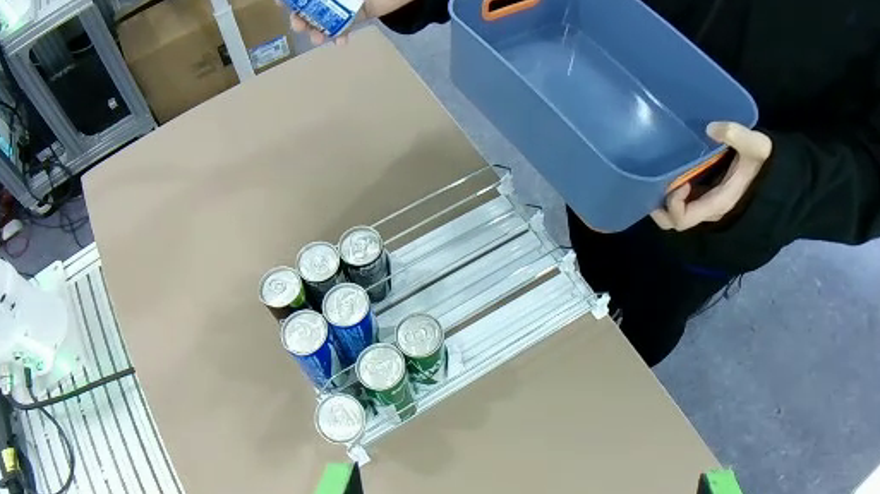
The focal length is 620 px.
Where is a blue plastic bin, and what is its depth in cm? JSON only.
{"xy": [585, 79], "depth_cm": 65.0}
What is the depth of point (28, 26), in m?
1.205
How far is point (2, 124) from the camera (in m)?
1.471
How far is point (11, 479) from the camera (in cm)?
73.7
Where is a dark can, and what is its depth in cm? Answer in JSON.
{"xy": [366, 259], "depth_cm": 68.9}
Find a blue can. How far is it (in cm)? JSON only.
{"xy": [345, 307], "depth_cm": 64.4}
